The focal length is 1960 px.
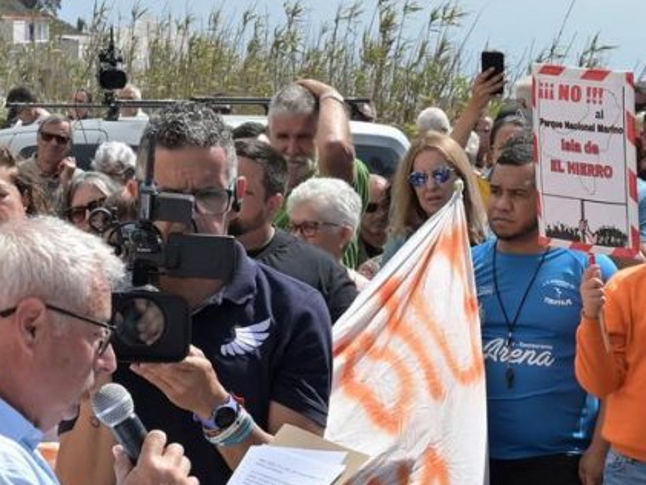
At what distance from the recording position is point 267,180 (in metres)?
6.28

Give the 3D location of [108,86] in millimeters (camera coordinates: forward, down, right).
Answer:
(15534, -1216, -1675)

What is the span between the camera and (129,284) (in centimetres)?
424

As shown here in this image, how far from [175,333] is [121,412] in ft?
1.71

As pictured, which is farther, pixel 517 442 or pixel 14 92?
pixel 14 92

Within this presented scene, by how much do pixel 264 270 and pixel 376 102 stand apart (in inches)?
599

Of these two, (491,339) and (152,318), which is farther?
(491,339)

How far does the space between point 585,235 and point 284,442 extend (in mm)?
3019

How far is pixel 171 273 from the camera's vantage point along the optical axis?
437 centimetres

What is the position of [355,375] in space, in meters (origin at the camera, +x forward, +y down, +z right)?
(6.00, 0.41, 0.10)

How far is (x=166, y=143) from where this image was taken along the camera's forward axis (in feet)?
15.2

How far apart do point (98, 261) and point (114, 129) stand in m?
10.0

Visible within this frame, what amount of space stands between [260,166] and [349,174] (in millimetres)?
3151

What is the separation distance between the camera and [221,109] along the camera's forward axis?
634 inches

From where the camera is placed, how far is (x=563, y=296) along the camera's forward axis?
23.2 ft

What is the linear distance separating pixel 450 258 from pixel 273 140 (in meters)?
2.34

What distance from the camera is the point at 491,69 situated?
9.28m

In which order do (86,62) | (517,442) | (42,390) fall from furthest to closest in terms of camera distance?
(86,62) > (517,442) > (42,390)

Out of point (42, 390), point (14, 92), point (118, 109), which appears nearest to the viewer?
point (42, 390)

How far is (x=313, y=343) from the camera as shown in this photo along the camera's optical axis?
4.67 m

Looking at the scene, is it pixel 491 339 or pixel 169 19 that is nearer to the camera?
pixel 491 339

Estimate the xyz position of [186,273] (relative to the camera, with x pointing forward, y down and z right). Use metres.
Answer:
(4.35, 0.07, -0.30)

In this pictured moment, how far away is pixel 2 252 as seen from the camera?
3289mm
